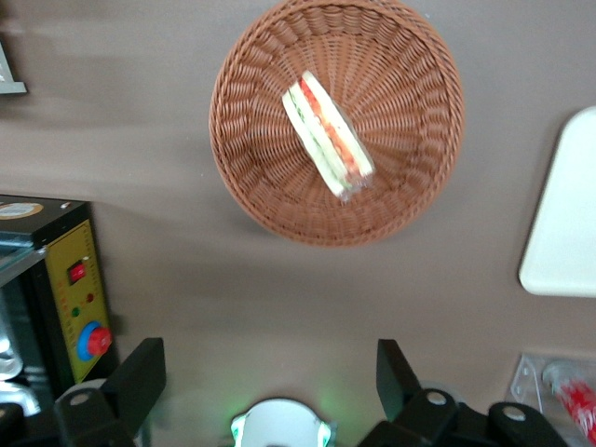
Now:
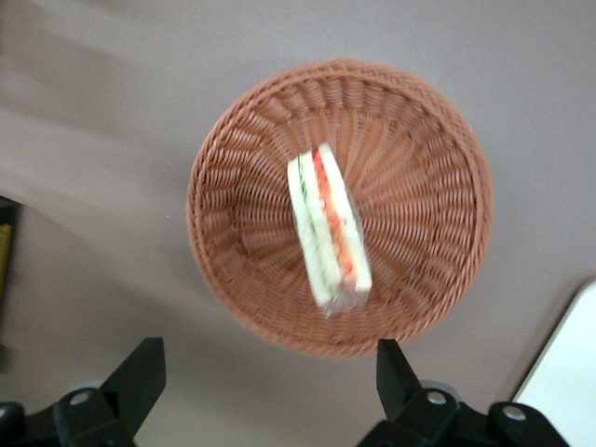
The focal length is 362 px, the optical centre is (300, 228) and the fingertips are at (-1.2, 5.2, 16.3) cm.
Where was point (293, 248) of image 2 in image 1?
[308, 168]
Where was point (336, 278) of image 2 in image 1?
[343, 171]
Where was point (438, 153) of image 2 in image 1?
[402, 46]
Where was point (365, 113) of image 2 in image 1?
[332, 33]
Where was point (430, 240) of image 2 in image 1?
[419, 125]
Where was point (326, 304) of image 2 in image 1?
[341, 193]
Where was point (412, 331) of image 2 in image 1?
[422, 203]
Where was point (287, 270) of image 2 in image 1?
[309, 187]
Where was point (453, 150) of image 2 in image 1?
[412, 39]
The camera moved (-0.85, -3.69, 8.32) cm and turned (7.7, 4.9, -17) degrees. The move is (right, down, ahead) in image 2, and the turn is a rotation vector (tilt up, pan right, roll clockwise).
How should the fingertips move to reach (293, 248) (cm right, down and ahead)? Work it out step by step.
Match in image 1: (308, 168)
Lens distortion: small
With the camera's turn undone = (308, 168) rotated by (-7.7, -4.9, 17) degrees = (287, 217)
Parallax in y = 217 − 248 = -31 px
Pixels from centre = 217 − 228 = -11 px
Depth = (focal length × move down − pixels from centre × move ahead) ÷ parallax = (362 × (-3.69) − (-11) × 8.32) ÷ (-31) = (-1335.78 − (-91.52)) ÷ (-31) = -1244.26 ÷ (-31) = 40.1 cm
Right of the camera = (x − centre x) × depth ÷ focal length = (293 − 300) × 40.1 ÷ 362 = -0.8 cm
Down from the camera = (y − centre y) × depth ÷ focal length = (248 − 228) × 40.1 ÷ 362 = 2.2 cm
Offset = (right, down, depth) − fingertips = (-0.8, 2.2, 40.1) − (-1.2, 5.2, 16.3) = (0.4, -3.0, 23.8) cm
Between the fingers? no
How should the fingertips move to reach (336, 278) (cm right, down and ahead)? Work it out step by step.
Match in image 1: (343, 171)
Lens distortion: small
With the camera's turn undone = (343, 171) rotated by (-7.7, -4.9, 17) degrees = (319, 230)
Parallax in y = 230 − 278 = -48 px
Pixels from centre = 230 − 228 = 2 px
Depth = (focal length × move down − pixels from centre × move ahead) ÷ parallax = (362 × (-3.69) − 2 × 8.32) ÷ (-48) = (-1335.78 − 16.64) ÷ (-48) = -1352.42 ÷ (-48) = 28.2 cm
Right of the camera = (x − centre x) × depth ÷ focal length = (336 − 300) × 28.2 ÷ 362 = 2.8 cm
Down from the camera = (y − centre y) × depth ÷ focal length = (278 − 228) × 28.2 ÷ 362 = 3.9 cm
Offset = (right, down, depth) − fingertips = (2.8, 3.9, 28.2) − (-1.2, 5.2, 16.3) = (4.0, -1.3, 11.9) cm
Between the fingers? no
